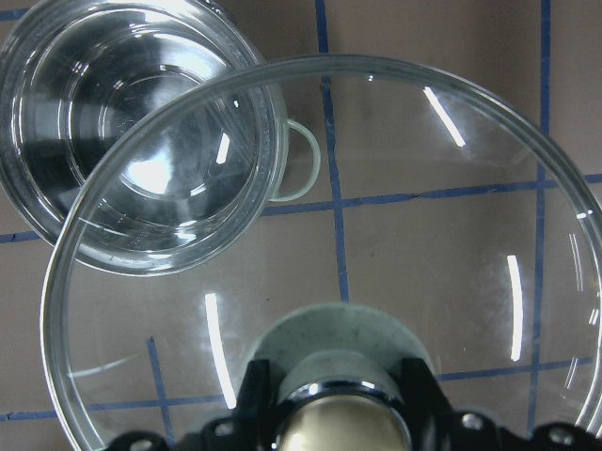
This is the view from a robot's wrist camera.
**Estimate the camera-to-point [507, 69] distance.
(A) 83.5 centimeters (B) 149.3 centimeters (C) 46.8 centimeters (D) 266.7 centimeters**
C

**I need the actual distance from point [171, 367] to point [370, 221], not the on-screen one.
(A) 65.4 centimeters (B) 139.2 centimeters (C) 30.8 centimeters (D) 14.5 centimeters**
C

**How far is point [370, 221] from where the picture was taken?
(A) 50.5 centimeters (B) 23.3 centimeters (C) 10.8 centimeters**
A

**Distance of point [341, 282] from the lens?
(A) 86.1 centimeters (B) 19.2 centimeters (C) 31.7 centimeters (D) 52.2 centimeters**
D

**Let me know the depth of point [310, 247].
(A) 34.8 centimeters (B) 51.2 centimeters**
B

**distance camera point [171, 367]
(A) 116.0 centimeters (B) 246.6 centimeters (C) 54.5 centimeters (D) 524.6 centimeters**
C

